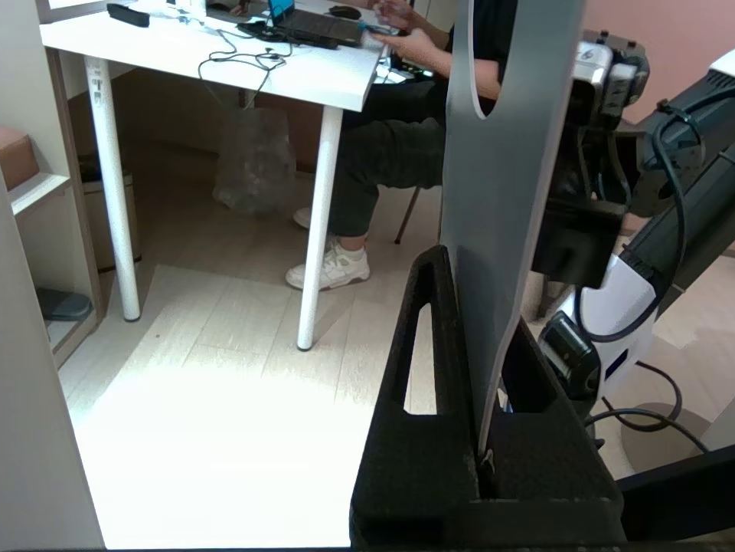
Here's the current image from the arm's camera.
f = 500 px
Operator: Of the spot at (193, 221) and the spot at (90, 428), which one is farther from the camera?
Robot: the spot at (193, 221)
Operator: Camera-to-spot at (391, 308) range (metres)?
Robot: 1.65 metres
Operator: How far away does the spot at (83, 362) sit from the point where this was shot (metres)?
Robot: 1.28 metres
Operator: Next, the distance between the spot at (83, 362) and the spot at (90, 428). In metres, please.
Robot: 0.21 metres
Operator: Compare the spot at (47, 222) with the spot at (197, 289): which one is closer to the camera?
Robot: the spot at (47, 222)
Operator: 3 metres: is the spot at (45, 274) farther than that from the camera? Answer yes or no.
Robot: no
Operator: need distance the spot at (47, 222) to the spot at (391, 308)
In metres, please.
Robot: 0.96 metres
